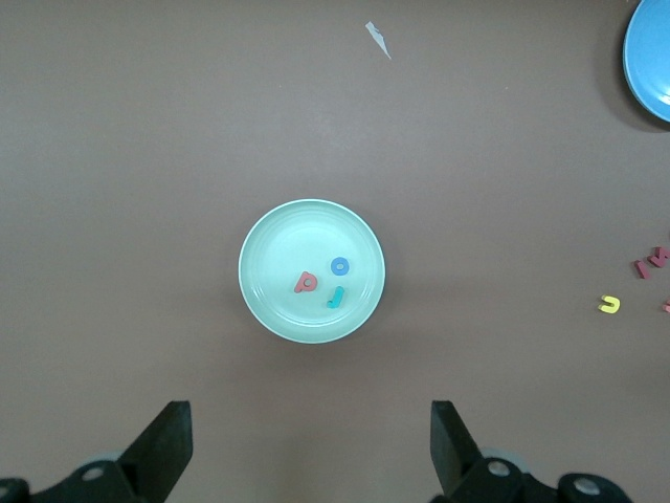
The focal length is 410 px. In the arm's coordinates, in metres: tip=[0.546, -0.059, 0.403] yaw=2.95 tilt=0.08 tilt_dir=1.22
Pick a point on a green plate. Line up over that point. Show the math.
Green plate: pixel (312, 272)
Spot straight below the gripper: (334, 252)
Offset right in the image ≈ -0.031 m
Offset up in the image ≈ -0.028 m
Image right, in the arm's axes = (cos(yaw), sin(yaw)) = (cos(2.95), sin(2.95)) = (-0.982, 0.190)
Image up, in the arm's axes = (-sin(yaw), cos(yaw)) = (-0.190, -0.982)
Move = offset right · image right + offset up · image up = -0.031 · (-0.982, 0.190) + (-0.028) · (-0.190, -0.982) = (0.036, 0.022) m
Target = tip + move = (0.546, -0.059) + (0.036, 0.022) = (0.582, -0.037) m
Distance to move = √(0.036² + 0.022²) = 0.042 m
Lined up already (within 0.02 m)? 0.042 ≥ 0.02, so no
